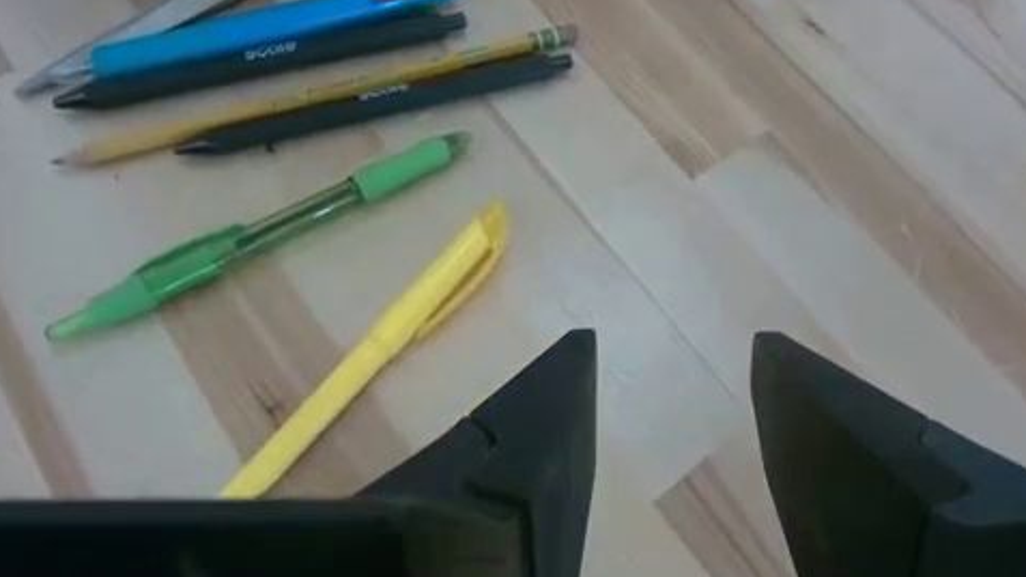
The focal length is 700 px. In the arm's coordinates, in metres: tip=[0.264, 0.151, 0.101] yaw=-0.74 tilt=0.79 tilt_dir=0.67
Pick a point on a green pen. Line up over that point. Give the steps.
Green pen: at (190, 265)
Going straight down, the gripper lands at: (579, 452)
Error right in the image ~ -0.125 m
Error up in the image ~ 0.052 m
Image right, in the arm's axes = (cos(yaw), sin(yaw)) = (cos(-0.74), sin(-0.74)) = (0.738, -0.674)
Image up, in the arm's axes = (-sin(yaw), cos(yaw)) = (0.674, 0.738)
Move = error right * image right + error up * image up = -0.125 * (0.738, -0.674) + 0.052 * (0.674, 0.738) = (-0.057, 0.123) m
New position = tip + move = (0.264, 0.151) + (-0.057, 0.123) = (0.207, 0.274) m
Length of the move = sqrt((-0.057)**2 + 0.123**2) = 0.136 m
Lined up already (within 0.02 m)? 0.136 >= 0.02, so no
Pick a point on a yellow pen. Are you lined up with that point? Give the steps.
Yellow pen: at (459, 272)
Going straight down, the gripper lands at: (579, 452)
Error right in the image ~ -0.042 m
Error up in the image ~ 0.055 m
Image right, in the arm's axes = (cos(yaw), sin(yaw)) = (cos(-0.74), sin(-0.74)) = (0.738, -0.674)
Image up, in the arm's axes = (-sin(yaw), cos(yaw)) = (0.674, 0.738)
Move = error right * image right + error up * image up = -0.042 * (0.738, -0.674) + 0.055 * (0.674, 0.738) = (0.006, 0.069) m
New position = tip + move = (0.264, 0.151) + (0.006, 0.069) = (0.270, 0.220) m
Length of the move = sqrt(0.006**2 + 0.069**2) = 0.069 m
Lined up (within 0.02 m)? 0.069 >= 0.02, so no
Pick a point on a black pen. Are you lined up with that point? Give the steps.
Black pen: at (373, 37)
Going straight down, the gripper lands at: (579, 452)
Error right in the image ~ -0.083 m
Error up in the image ~ 0.150 m
Image right, in the arm's axes = (cos(yaw), sin(yaw)) = (cos(-0.74), sin(-0.74)) = (0.738, -0.674)
Image up, in the arm's axes = (-sin(yaw), cos(yaw)) = (0.674, 0.738)
Move = error right * image right + error up * image up = -0.083 * (0.738, -0.674) + 0.150 * (0.674, 0.738) = (0.040, 0.167) m
New position = tip + move = (0.264, 0.151) + (0.040, 0.167) = (0.304, 0.318) m
Length of the move = sqrt(0.040**2 + 0.167**2) = 0.172 m
Lined up (within 0.02 m)? 0.172 >= 0.02, so no
